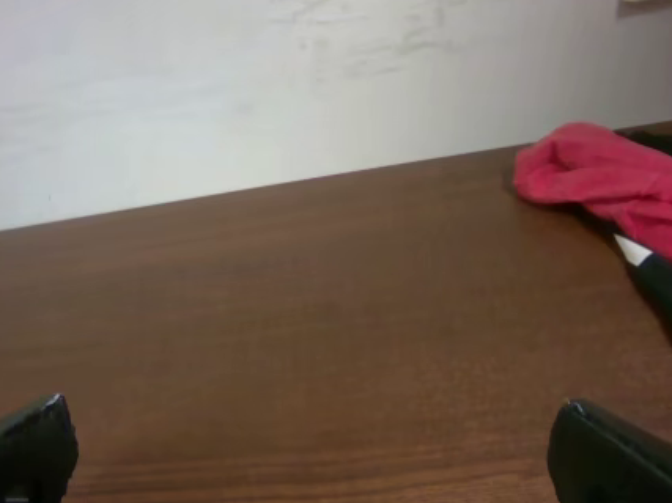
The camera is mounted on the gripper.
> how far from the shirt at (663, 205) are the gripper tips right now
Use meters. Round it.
0.39 m away.
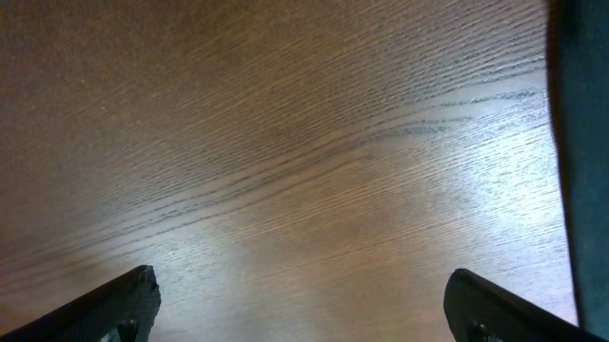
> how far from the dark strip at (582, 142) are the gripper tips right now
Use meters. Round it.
0.20 m away.
